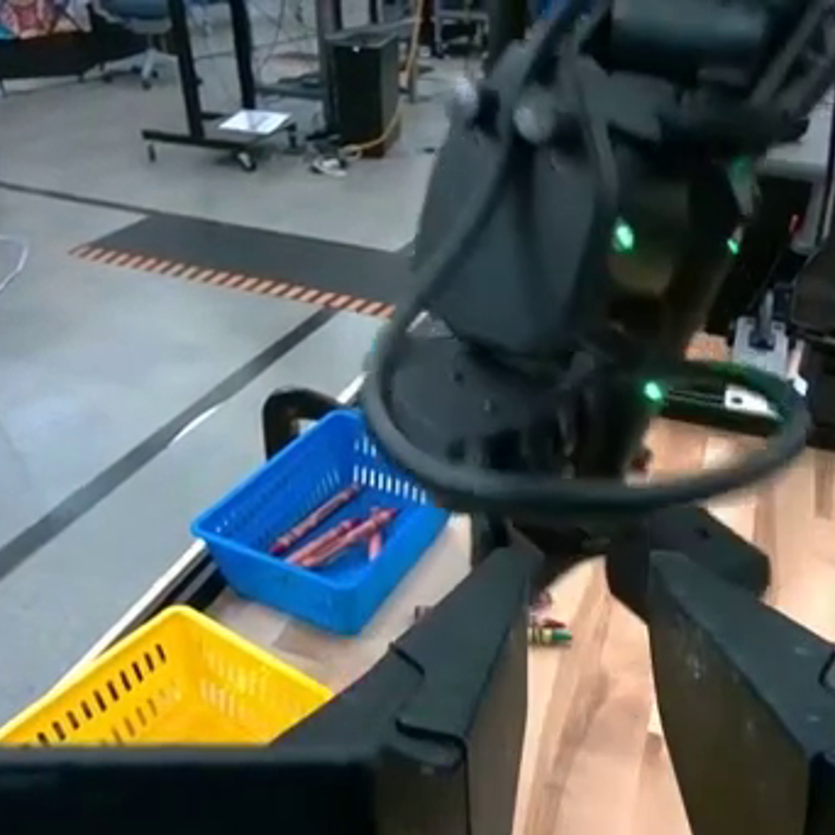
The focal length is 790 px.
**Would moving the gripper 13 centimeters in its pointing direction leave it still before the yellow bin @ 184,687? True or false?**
True

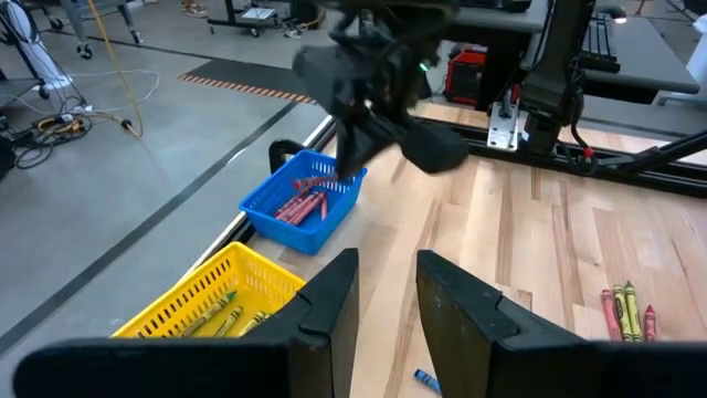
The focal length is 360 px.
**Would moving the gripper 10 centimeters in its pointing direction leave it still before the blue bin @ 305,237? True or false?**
True

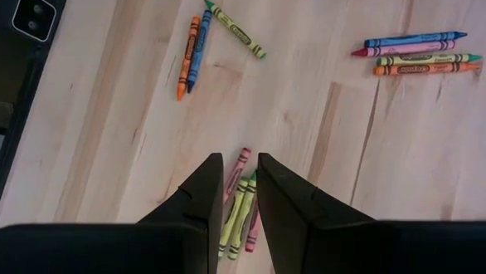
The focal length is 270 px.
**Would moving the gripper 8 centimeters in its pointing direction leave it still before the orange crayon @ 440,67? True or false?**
True

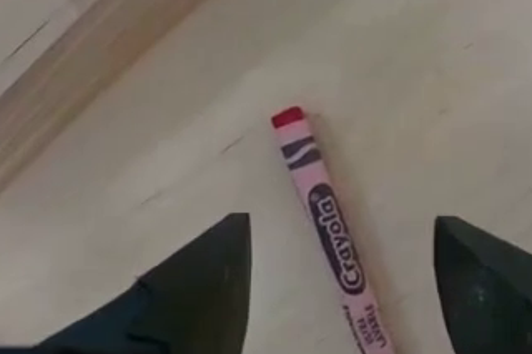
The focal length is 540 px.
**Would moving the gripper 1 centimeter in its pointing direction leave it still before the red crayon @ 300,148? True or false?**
True

